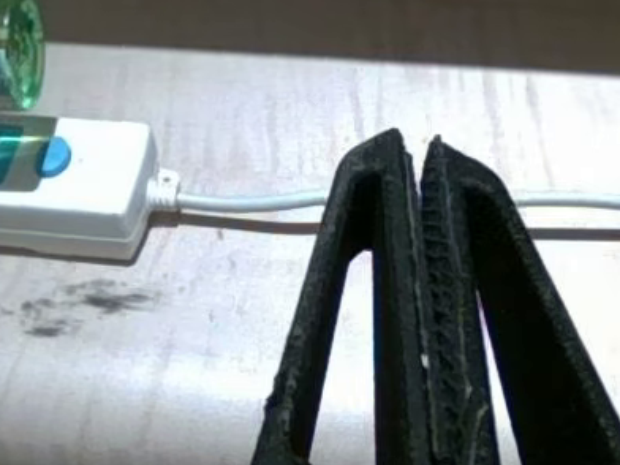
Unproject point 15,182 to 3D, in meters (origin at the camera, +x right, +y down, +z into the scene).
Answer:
(-0.117, -0.020, 0.406)

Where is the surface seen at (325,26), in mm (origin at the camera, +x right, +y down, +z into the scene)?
(7, -106, 521)

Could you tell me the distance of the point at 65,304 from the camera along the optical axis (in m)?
0.41

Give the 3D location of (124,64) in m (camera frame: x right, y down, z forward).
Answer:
(-0.091, -0.083, 0.500)

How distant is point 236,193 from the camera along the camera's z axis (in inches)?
17.62

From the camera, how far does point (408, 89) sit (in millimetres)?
490

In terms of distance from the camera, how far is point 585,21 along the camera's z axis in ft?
1.72

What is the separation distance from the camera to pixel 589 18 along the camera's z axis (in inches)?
20.73

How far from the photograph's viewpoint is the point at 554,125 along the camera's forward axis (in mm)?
475

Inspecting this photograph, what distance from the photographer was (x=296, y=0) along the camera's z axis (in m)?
0.53

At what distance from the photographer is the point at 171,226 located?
43.3 cm

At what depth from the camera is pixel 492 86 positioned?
49.1cm
